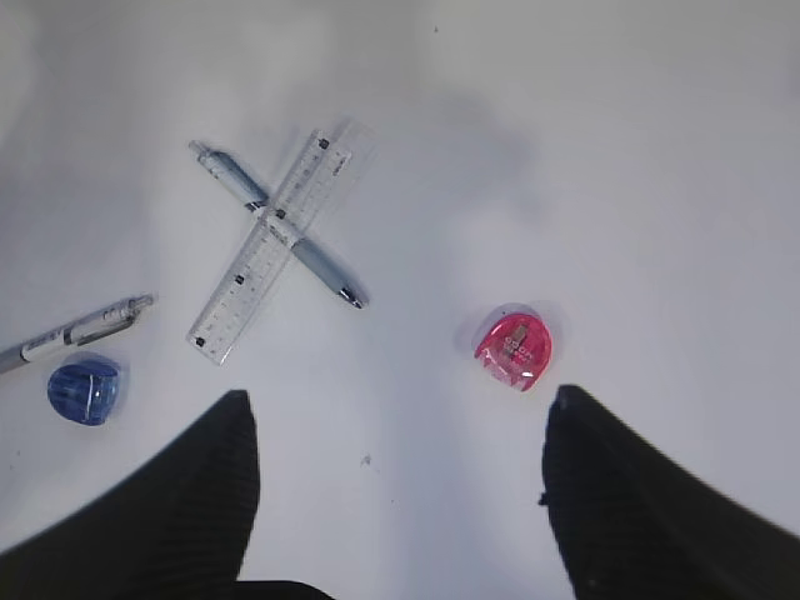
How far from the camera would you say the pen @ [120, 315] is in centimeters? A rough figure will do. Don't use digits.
Thirty-nine centimetres
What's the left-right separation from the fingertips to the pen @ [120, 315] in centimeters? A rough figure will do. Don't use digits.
Left by seventeen centimetres
